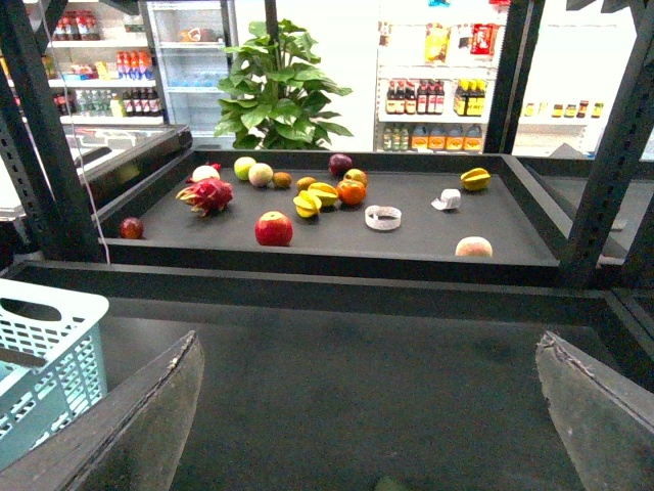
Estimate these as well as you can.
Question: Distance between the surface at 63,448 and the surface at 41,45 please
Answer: Roughly 92.4cm.

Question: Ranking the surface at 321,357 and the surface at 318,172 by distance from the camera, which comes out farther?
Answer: The surface at 318,172.

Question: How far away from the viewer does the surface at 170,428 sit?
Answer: Roughly 8.3cm.

